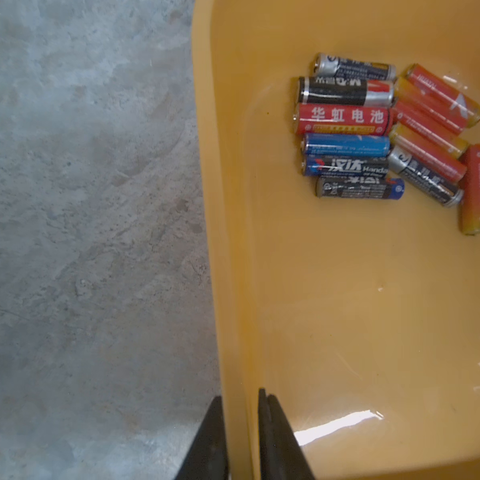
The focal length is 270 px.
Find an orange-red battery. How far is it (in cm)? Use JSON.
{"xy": [317, 119], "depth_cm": 14.2}
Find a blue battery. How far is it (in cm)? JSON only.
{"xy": [319, 144], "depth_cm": 14.0}
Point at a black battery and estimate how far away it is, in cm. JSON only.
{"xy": [405, 164], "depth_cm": 14.7}
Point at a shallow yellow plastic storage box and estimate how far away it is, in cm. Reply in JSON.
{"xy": [445, 354], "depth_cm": 14.5}
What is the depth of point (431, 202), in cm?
15.4
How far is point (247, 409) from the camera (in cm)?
7.1
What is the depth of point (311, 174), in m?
0.143
